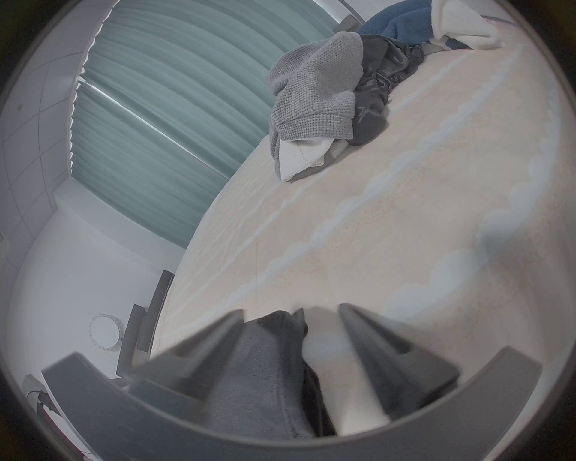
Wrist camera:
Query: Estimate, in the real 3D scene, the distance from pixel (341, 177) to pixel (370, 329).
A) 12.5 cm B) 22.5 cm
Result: A
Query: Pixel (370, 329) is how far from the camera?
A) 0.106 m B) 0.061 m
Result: B
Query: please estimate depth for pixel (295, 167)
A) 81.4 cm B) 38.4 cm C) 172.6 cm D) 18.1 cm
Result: D
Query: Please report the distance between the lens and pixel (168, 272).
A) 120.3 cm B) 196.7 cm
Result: B
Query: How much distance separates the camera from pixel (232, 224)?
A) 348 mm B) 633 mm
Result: A
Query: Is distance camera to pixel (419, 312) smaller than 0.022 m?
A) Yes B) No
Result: B
